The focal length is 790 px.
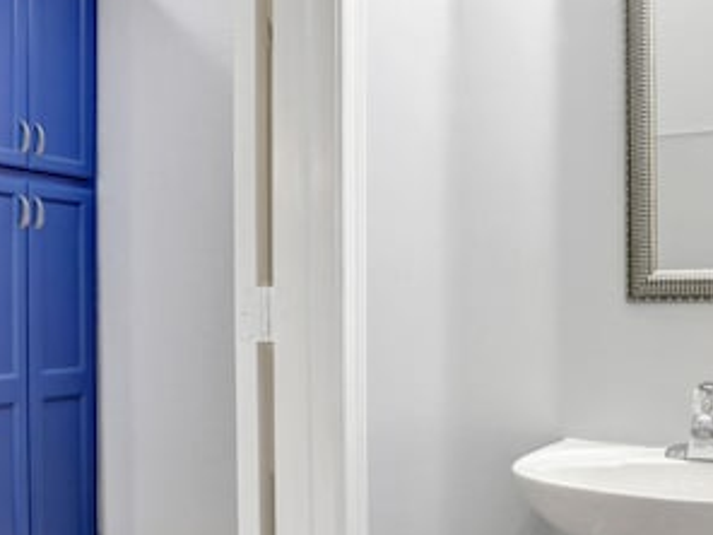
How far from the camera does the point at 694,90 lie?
5.14ft

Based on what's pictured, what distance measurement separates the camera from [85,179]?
2948 millimetres

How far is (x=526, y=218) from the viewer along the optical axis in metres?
1.67

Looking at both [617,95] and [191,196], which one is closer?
[617,95]

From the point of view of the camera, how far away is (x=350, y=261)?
4.54 feet

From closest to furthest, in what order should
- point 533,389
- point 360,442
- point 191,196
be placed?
point 360,442, point 533,389, point 191,196

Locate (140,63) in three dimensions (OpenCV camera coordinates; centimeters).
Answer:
(-77, -74, 288)

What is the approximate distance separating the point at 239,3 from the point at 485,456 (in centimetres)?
102

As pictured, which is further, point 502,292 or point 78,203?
point 78,203

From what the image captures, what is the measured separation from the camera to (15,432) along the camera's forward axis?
268 cm

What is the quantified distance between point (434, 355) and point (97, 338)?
1.80 m

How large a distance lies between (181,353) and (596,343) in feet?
5.13

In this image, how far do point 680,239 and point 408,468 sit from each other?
718mm

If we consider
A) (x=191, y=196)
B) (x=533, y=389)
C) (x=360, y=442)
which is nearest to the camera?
(x=360, y=442)

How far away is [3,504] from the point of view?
104 inches

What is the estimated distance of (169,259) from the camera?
2.78m

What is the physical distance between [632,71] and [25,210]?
204 centimetres

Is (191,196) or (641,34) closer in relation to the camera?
(641,34)

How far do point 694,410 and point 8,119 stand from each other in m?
2.30

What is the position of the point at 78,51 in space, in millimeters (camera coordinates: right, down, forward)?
(-1009, -786, 2915)

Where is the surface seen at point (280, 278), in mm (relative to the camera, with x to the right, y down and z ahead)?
(-135, 19, 1431)

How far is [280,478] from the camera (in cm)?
143

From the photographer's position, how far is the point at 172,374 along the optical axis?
2772 mm
